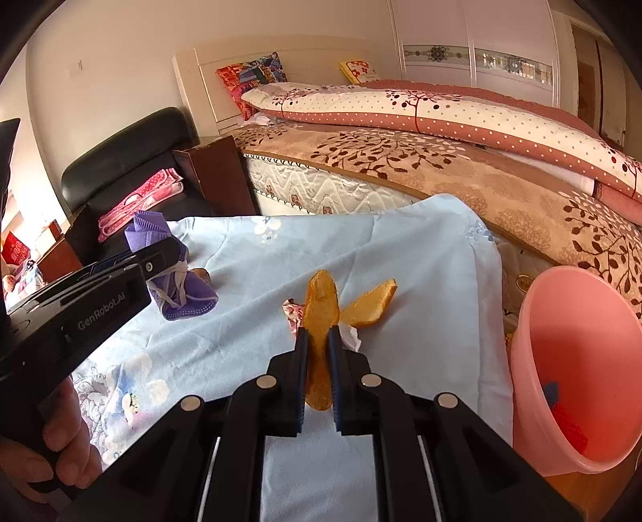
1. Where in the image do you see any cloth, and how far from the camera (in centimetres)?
column 421, row 261, 25.4 centimeters
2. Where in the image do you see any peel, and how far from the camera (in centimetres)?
column 319, row 309, 13.3 centimeters
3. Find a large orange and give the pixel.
The camera can't see the large orange from here.
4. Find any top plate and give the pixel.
I can't find the top plate in this picture.
